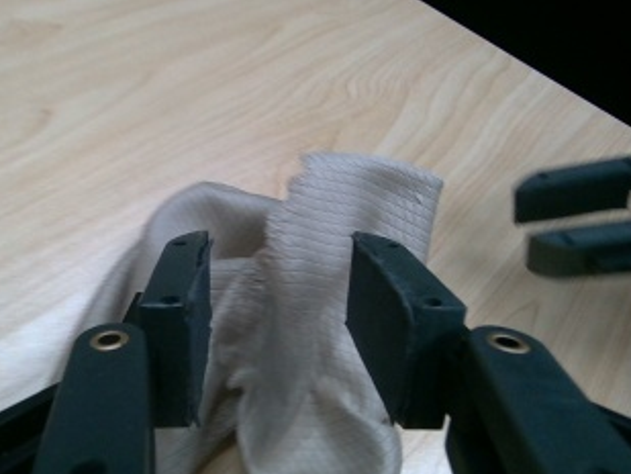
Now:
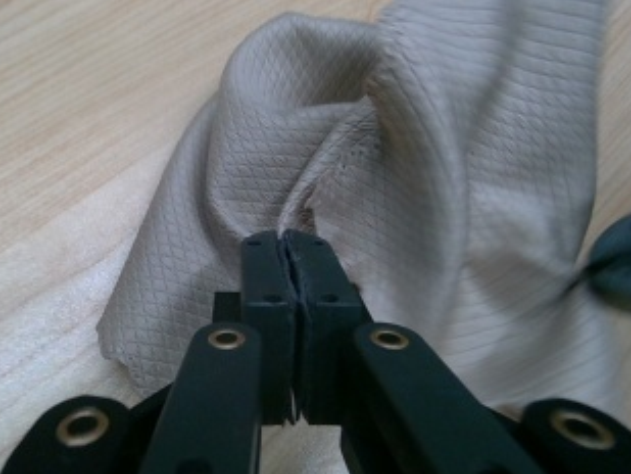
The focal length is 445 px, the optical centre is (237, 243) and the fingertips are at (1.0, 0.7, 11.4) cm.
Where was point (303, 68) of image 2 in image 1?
[212, 227]
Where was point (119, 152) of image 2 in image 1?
[55, 286]
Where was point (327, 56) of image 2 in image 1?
[231, 219]
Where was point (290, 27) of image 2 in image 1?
[203, 196]
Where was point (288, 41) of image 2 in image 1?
[201, 206]
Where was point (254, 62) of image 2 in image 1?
[171, 222]
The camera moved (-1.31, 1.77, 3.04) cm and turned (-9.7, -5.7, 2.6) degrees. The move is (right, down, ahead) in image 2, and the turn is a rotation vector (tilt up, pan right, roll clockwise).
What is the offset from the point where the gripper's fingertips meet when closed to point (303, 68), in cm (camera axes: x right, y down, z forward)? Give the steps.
In image 1: (212, 227)
Lens distortion: small
Without the rotation = (212, 227) rotated by (9.7, 5.7, -2.6) degrees = (254, 151)
Parallax in y = 151 − 68 = 83 px
Pixels from centre = 151 − 243 = -92 px
Depth = (focal length × move down − pixels from centre × move ahead) ÷ parallax = (445 × 1.77 − (-92) × 3.04) ÷ 83 = (787.65 − (-279.68)) ÷ 83 = 1067.33 ÷ 83 = 12.9 cm
Right of the camera = (x − centre x) × depth ÷ focal length = (303 − 237) × 12.9 ÷ 445 = 1.9 cm
Down from the camera = (y − centre y) × depth ÷ focal length = (68 − 243) × 12.9 ÷ 445 = -5.1 cm
From the fingertips = (right, down, depth) − fingertips = (1.9, -5.1, 12.9) − (1.0, 0.7, 11.4) = (0.9, -5.8, 1.5) cm
Between the fingers? no
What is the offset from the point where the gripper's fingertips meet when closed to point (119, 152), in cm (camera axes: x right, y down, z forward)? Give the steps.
In image 1: (55, 286)
Lens distortion: small
Without the rotation = (55, 286) rotated by (9.7, 5.7, -2.6) degrees = (106, 217)
Parallax in y = 217 − 152 = 65 px
Pixels from centre = 217 − 243 = -26 px
Depth = (focal length × move down − pixels from centre × move ahead) ÷ parallax = (445 × 1.77 − (-26) × 3.04) ÷ 65 = (787.65 − (-79.04)) ÷ 65 = 866.69 ÷ 65 = 13.3 cm
Right of the camera = (x − centre x) × depth ÷ focal length = (119 − 237) × 13.3 ÷ 445 = -3.5 cm
Down from the camera = (y − centre y) × depth ÷ focal length = (152 − 243) × 13.3 ÷ 445 = -2.7 cm
From the fingertips = (right, down, depth) − fingertips = (-3.5, -2.7, 13.3) − (1.0, 0.7, 11.4) = (-4.5, -3.4, 1.9) cm
Between the fingers? no
